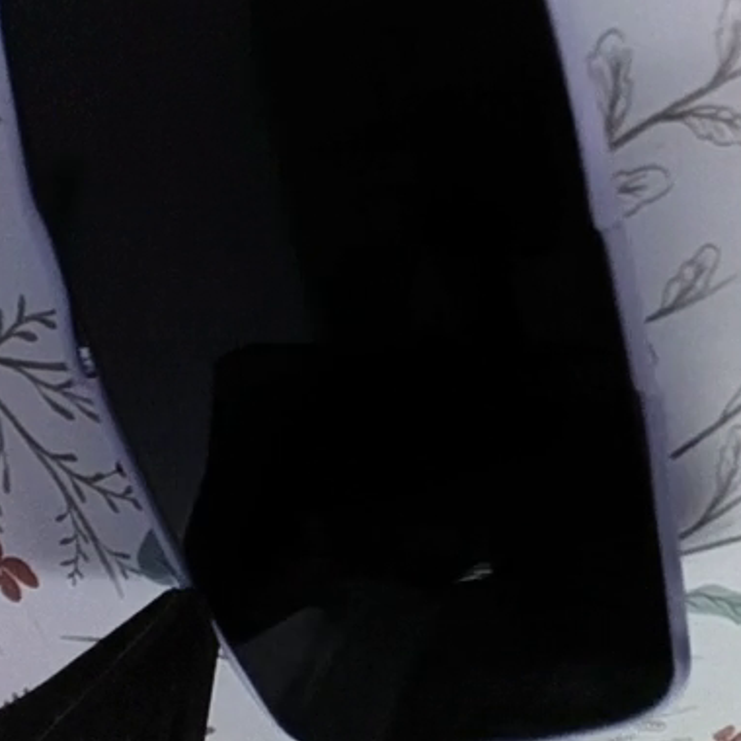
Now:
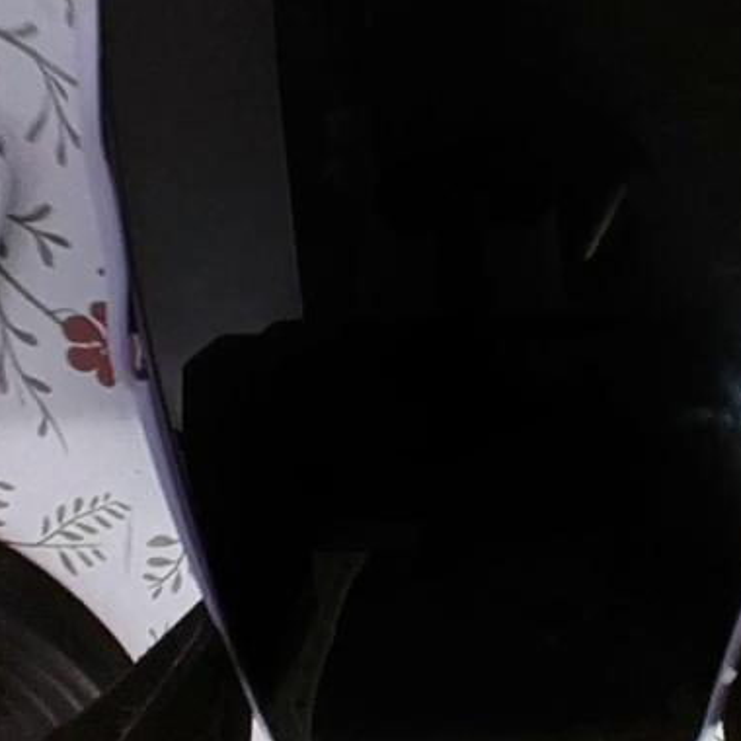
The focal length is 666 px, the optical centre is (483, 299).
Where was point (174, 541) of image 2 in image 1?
hidden
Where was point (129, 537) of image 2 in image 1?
hidden
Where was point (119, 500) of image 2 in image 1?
hidden
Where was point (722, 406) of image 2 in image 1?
moved
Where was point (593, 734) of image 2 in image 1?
moved
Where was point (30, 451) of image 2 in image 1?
out of view
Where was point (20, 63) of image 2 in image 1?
out of view
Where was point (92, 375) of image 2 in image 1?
out of view
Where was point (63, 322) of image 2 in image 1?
out of view
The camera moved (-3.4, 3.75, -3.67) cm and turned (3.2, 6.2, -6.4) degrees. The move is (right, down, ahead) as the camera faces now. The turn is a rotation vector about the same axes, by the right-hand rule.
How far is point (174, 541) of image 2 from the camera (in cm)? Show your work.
Same point in image 1: hidden, so can't triangulate
Depth by eye ≈ 13.6 cm
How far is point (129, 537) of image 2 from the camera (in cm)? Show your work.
Same point in image 1: hidden, so can't triangulate
Depth by eye ≈ 13.5 cm
